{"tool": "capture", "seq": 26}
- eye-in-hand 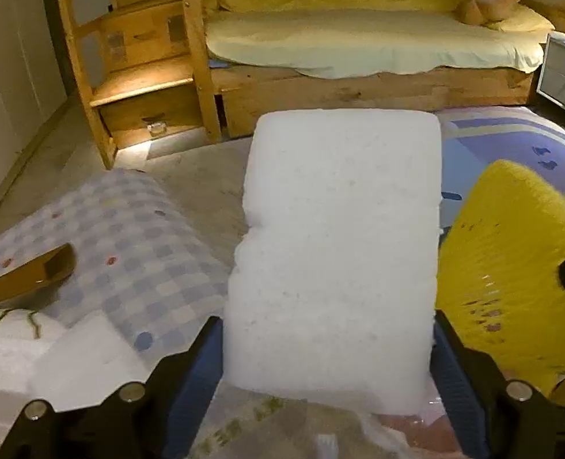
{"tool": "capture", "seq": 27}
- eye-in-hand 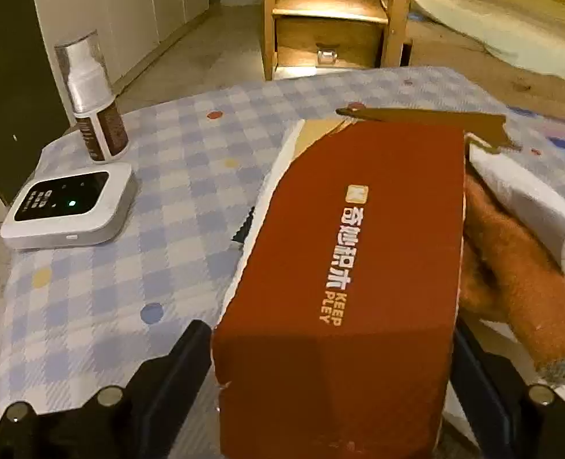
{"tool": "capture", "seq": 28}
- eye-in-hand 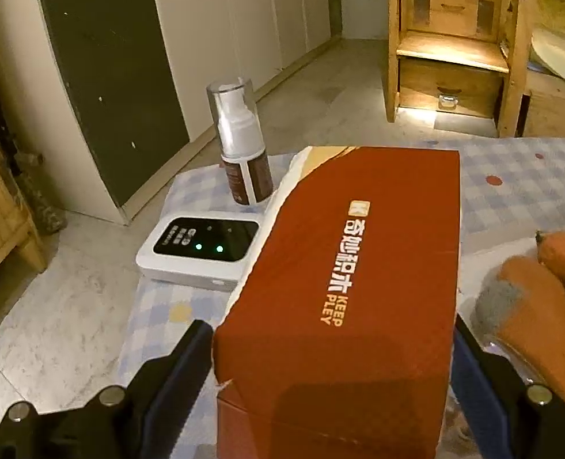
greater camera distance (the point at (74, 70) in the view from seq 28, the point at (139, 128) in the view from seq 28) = point at (139, 128) in the view from seq 28
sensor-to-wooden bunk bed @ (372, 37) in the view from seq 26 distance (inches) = 45.1
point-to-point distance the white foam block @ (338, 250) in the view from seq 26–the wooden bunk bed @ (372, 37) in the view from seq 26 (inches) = 51.2
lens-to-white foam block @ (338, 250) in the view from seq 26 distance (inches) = 4.2
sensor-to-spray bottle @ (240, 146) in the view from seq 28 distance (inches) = 9.5
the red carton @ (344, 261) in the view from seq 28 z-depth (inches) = 4.8
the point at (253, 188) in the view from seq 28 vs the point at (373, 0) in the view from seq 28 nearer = point at (253, 188) in the view from seq 28
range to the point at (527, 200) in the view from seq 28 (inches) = 9.2
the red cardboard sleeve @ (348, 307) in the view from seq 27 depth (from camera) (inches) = 4.3
